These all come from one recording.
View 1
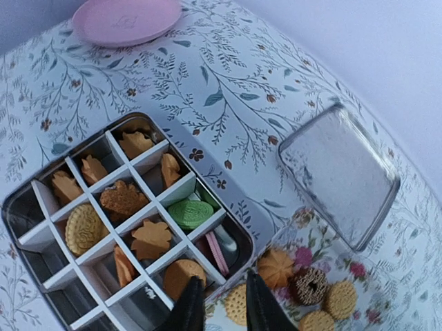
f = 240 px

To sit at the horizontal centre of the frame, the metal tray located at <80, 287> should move right.
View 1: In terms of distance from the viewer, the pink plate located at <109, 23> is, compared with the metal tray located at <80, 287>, farther.
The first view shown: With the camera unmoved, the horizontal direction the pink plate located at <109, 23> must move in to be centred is right.
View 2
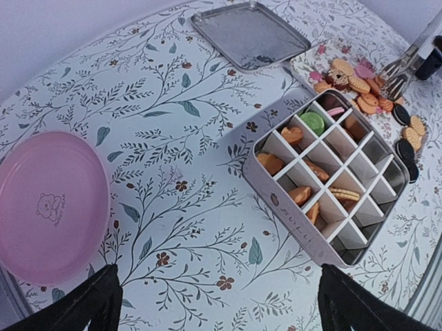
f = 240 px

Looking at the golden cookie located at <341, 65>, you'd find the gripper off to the left in this shot.
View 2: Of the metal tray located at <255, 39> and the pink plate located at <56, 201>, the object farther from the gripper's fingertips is the metal tray.
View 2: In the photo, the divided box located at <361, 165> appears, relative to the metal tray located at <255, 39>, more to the right.
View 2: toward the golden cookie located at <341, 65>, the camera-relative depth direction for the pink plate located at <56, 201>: farther
